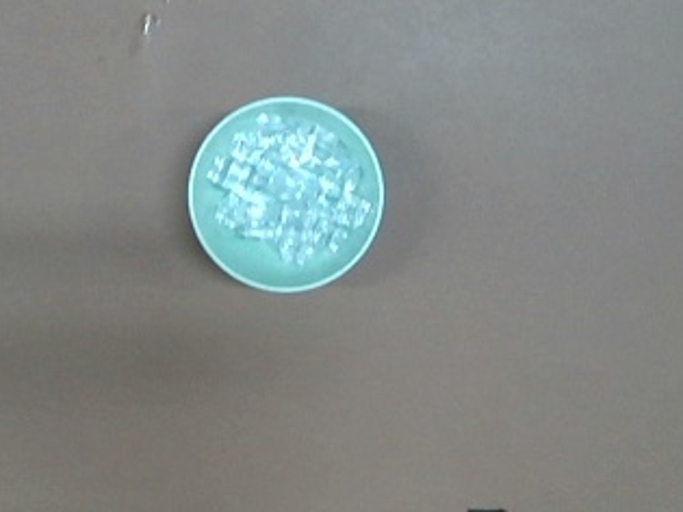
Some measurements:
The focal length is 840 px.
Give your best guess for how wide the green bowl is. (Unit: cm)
13.7 centimeters
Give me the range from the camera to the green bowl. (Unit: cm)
60.9 centimeters
